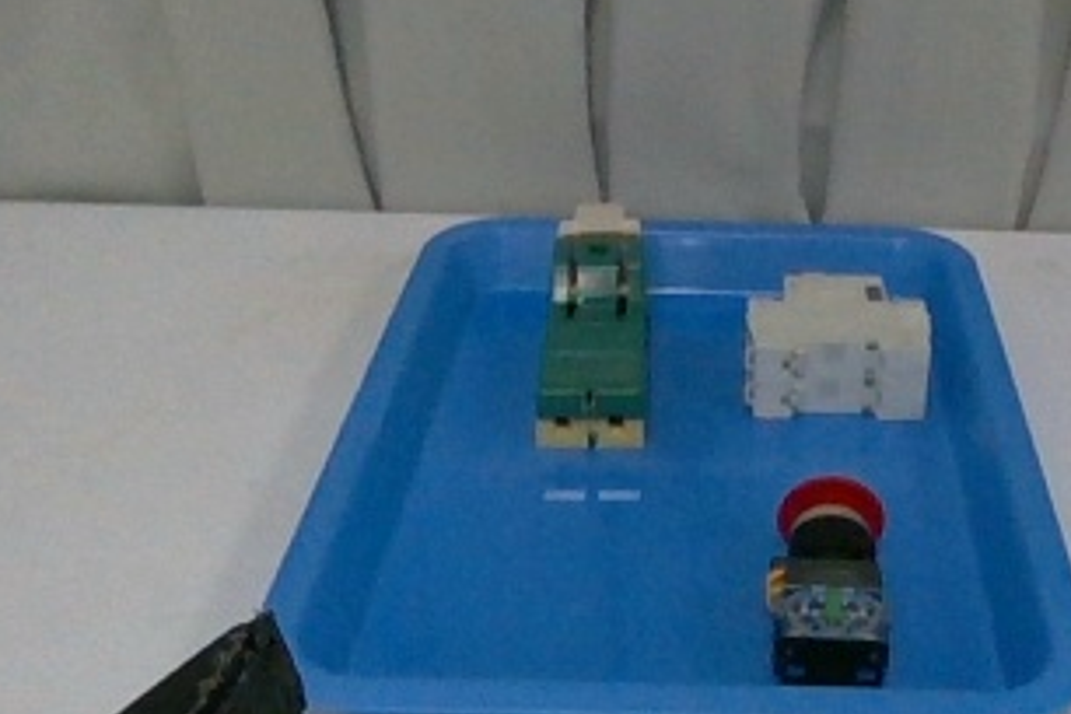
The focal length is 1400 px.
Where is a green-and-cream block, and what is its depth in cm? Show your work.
Location: (596, 341)
Endpoints: (546, 322), (650, 333)
Apparent span = √((650 - 546)² + (333 - 322)²) = 105 px
Physical span ≈ 4.5 cm
Distance = focal length × physical span / apparent span = 1400 × 4.5 / 105 = 60.0 cm
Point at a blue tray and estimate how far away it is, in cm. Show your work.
Location: (474, 582)
Endpoints: (330, 464), (1044, 481)
Apparent span = √((1044 - 330)² + (481 - 464)²) = 714 px
Physical span ≈ 26.0 cm
Distance = focal length × physical span / apparent span = 1400 × 26.0 / 714 = 51.0 cm
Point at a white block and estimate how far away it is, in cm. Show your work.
Location: (838, 348)
Endpoints: (747, 346), (929, 346)
Apparent span = 929 - 747 = 182 px
Physical span ≈ 7.5 cm
Distance = focal length × physical span / apparent span = 1400 × 7.5 / 182 = 57.7 cm
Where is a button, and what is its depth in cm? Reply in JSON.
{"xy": [824, 575], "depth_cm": 45.5}
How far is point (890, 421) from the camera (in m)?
0.591
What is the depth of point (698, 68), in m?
0.701
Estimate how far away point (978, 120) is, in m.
0.712
